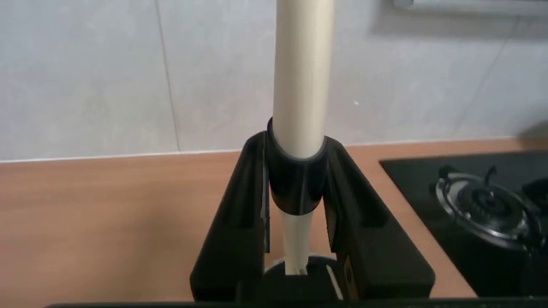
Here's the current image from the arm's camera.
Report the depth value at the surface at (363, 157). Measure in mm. 770
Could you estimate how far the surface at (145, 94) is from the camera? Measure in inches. 24.7
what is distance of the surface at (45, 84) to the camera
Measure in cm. 56.8
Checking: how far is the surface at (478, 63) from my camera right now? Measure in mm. 703
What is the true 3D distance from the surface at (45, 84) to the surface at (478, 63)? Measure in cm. 101.2
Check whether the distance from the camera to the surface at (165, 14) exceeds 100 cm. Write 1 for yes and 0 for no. 0
